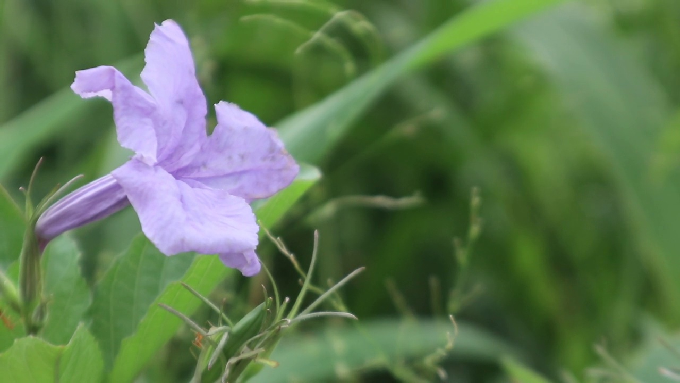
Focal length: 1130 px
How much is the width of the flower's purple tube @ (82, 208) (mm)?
7 mm
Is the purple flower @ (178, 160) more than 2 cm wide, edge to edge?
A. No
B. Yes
B. Yes
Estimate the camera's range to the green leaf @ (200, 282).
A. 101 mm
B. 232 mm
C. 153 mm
B. 232 mm
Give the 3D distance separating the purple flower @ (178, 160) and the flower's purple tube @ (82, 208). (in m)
0.022 m
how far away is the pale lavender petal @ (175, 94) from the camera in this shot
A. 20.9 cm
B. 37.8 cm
A. 20.9 cm
